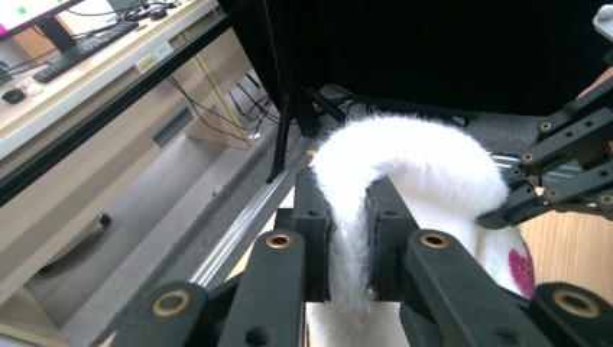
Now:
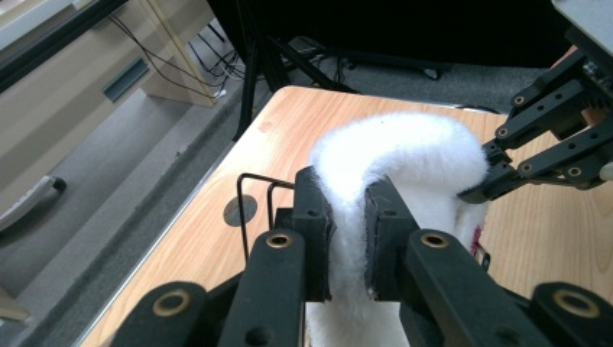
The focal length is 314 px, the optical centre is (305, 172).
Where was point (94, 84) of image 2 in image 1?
[146, 131]
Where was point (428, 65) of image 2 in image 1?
[456, 113]
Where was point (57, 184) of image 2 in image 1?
[103, 219]
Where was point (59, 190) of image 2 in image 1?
[105, 225]
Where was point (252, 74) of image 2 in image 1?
[286, 121]
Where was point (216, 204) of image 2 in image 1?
hidden
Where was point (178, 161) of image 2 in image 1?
[214, 200]
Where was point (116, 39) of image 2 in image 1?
[166, 92]
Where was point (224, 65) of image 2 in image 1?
[258, 110]
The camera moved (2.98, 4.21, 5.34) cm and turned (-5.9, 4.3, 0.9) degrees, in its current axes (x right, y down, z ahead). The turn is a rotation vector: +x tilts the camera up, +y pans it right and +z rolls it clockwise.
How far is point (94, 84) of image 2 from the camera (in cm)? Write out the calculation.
Match in image 1: (146, 131)
Lens distortion: small
With the camera's turn undone = (146, 131) rotated by (5.9, -4.3, -0.9) degrees = (111, 98)
Shift in x = 111 - 94 = 17 px
Pixels from centre = 111 - 305 = -194 px
Depth = (focal length × move right - pixels from centre × move ahead) / shift = (314 × 2.98 - (-194) × 5.34) / 17 = (935.72 - (-1035.96)) / 17 = 1971.68 / 17 = 116.0 cm
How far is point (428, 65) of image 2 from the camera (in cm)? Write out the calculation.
Match in image 1: (456, 113)
Lens distortion: small
With the camera's turn undone = (456, 113) rotated by (5.9, -4.3, -0.9) degrees = (430, 79)
Shift in y = 79 - 65 = 14 px
Pixels from centre = 79 - 172 = -93 px
Depth = (focal length × move down - pixels from centre × move ahead) / shift = (314 × 4.21 - (-93) × 5.34) / 14 = (1321.94 - (-496.62)) / 14 = 1818.56 / 14 = 129.9 cm
